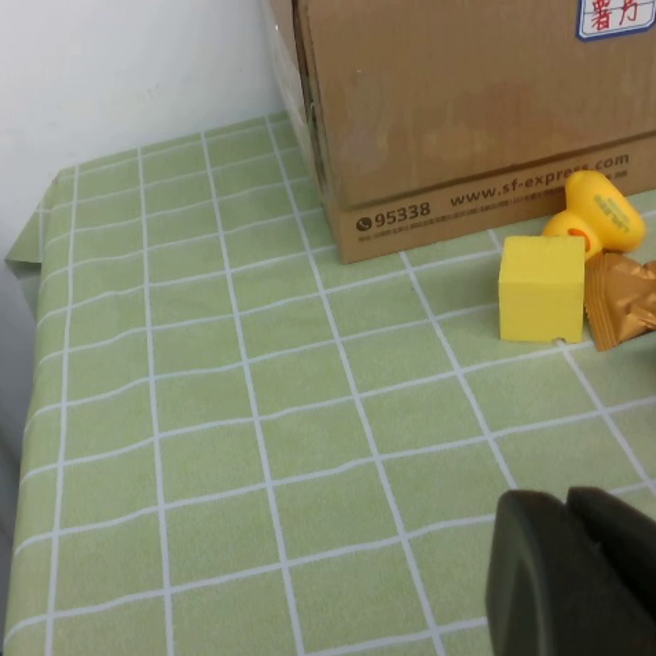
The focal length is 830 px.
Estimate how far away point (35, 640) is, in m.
0.338
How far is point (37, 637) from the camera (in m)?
0.338
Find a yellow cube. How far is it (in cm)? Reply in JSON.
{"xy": [542, 267], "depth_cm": 38.4}
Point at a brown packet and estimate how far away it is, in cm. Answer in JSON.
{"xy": [627, 294], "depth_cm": 38.8}
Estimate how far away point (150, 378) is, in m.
0.439
